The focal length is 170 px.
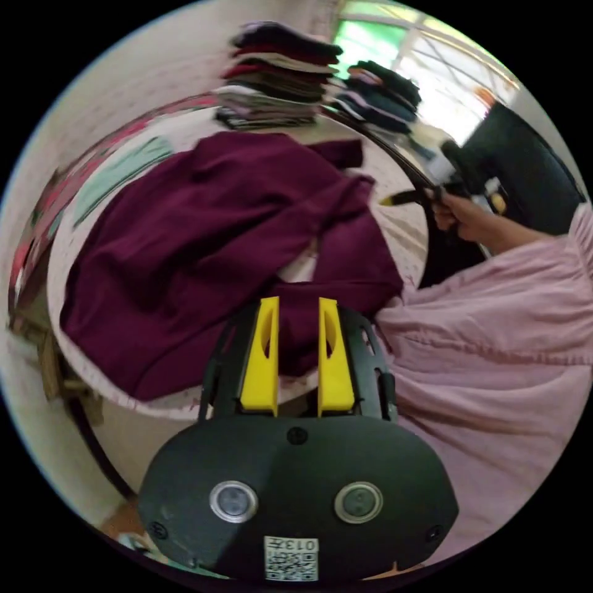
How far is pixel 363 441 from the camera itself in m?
0.042

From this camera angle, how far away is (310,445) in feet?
0.139
